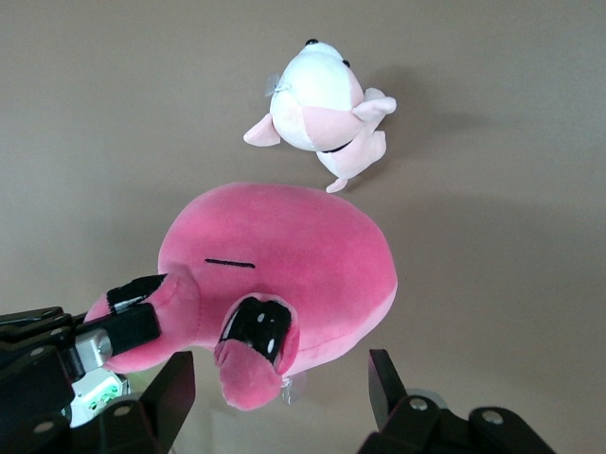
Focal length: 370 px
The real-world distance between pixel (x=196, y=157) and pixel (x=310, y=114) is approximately 0.34 m.
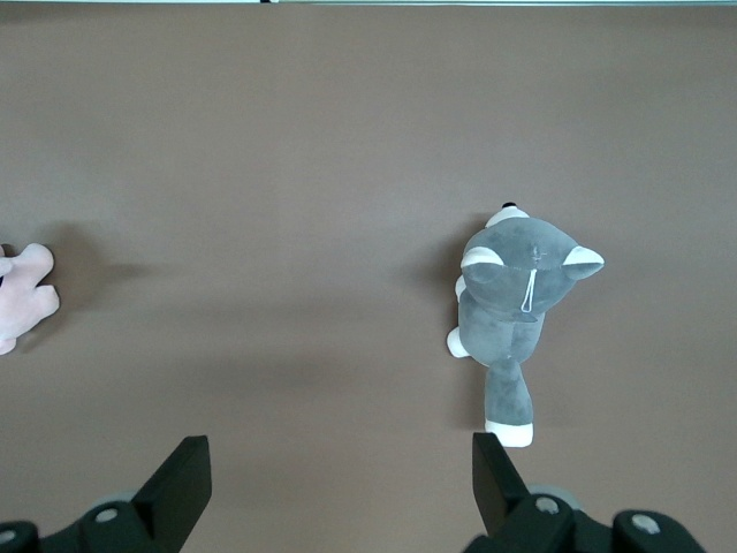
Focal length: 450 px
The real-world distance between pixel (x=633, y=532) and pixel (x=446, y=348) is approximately 0.51 m.
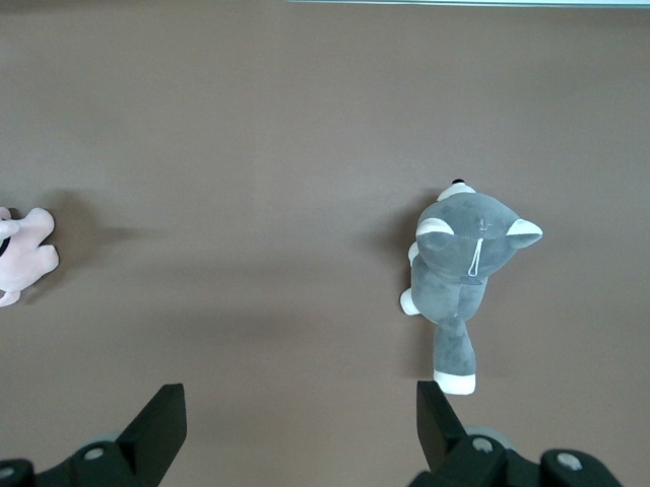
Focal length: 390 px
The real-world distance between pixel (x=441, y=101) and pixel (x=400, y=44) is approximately 0.10 m.
